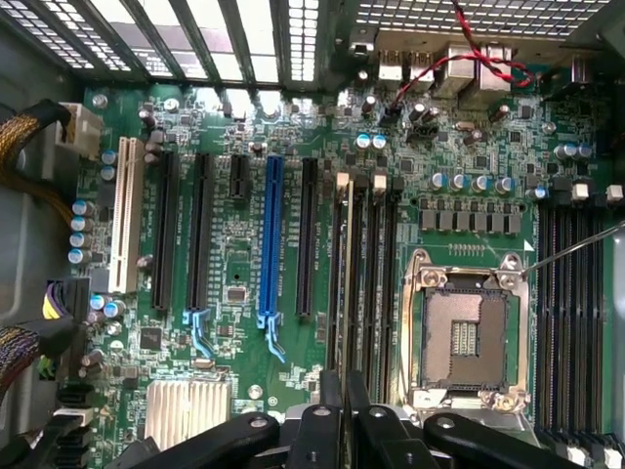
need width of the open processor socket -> Roughly 7.7 centimetres
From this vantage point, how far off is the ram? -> Roughly 22.3 centimetres
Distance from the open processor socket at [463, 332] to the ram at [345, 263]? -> Roughly 8.2 centimetres
